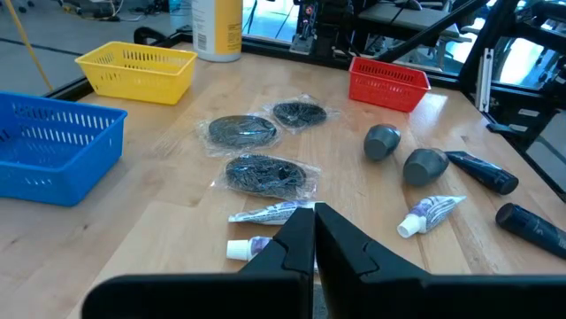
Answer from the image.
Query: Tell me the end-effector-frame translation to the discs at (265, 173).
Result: 3.5 cm left; 7.7 cm down; 23.0 cm forward
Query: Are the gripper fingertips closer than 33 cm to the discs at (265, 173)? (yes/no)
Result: yes
